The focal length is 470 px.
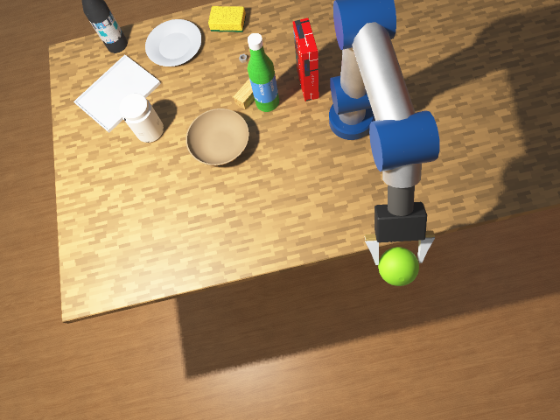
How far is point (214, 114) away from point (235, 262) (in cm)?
37.4

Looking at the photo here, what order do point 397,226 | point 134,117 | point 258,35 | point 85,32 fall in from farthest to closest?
point 85,32, point 134,117, point 258,35, point 397,226

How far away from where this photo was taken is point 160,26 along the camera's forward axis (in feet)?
4.20

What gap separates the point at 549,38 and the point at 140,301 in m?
1.17

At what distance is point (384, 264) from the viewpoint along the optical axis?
2.942 ft

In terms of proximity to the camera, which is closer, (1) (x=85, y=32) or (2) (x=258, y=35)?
(2) (x=258, y=35)

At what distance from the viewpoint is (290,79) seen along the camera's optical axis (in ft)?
3.94

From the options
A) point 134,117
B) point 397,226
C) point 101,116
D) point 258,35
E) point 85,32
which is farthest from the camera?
point 85,32

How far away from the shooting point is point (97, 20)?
3.826ft

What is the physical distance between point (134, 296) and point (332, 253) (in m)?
0.45

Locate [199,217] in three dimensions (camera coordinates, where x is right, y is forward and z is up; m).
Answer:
(-0.190, 1.089, -0.017)

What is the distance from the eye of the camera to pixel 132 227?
1096 millimetres

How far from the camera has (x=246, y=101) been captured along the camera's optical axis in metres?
1.16

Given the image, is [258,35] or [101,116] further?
[101,116]

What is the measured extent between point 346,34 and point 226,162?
1.407 feet

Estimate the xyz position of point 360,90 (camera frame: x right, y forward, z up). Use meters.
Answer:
(0.166, 0.966, 0.245)

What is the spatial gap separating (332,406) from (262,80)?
1.30 meters

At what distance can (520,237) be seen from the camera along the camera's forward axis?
1.95m

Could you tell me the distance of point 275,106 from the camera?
1.16 metres

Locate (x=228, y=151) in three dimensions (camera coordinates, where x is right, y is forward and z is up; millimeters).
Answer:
(-125, 1138, 142)

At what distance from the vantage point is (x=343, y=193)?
1078 millimetres

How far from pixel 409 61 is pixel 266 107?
1.239 feet
